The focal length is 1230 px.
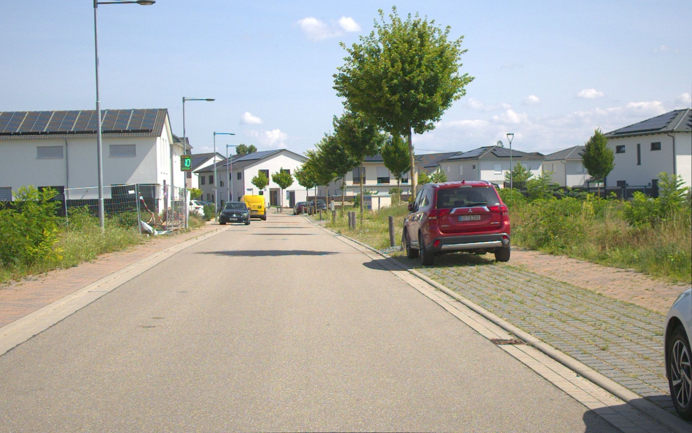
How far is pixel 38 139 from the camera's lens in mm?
77336

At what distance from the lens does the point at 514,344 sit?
1272 cm

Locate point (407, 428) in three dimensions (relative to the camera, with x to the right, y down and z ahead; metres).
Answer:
(0.42, 1.41, 8.10)

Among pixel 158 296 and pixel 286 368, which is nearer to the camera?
pixel 286 368

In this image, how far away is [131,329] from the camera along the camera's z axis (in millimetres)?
13855

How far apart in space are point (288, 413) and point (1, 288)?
11.9 metres

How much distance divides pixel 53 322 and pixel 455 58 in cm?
1827

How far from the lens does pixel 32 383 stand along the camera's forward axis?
985 cm

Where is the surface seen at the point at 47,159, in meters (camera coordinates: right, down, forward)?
(-18.61, -3.28, 77.45)

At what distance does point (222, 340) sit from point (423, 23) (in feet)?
65.1

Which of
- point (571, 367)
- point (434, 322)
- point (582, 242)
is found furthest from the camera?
point (582, 242)

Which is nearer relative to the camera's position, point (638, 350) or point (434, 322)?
point (638, 350)

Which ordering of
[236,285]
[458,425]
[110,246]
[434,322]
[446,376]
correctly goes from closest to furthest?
[458,425], [446,376], [434,322], [236,285], [110,246]

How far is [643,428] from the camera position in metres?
8.19

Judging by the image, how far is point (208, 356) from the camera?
11549 mm

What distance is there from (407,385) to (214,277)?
41.3 ft

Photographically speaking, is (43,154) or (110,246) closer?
(110,246)

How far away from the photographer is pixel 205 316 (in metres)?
15.4

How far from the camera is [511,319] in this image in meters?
14.7

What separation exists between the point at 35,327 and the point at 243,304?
11.3 ft

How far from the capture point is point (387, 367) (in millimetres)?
10925

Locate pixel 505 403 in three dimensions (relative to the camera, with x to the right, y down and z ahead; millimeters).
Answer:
(1193, 1400, 9124)

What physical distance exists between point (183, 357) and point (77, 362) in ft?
3.20
